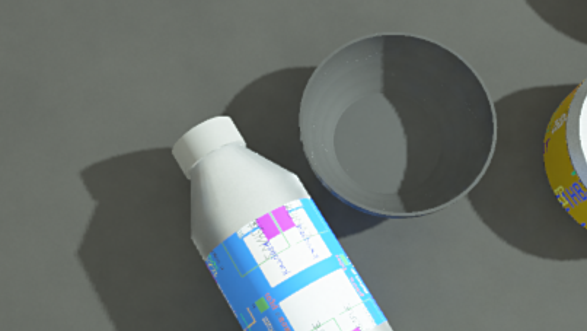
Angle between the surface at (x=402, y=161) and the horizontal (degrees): 0
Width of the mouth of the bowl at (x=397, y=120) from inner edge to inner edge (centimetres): 8
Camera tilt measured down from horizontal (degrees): 71
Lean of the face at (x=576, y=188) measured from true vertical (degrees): 1
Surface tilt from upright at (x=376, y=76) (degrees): 47
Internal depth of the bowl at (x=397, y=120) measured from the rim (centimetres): 3
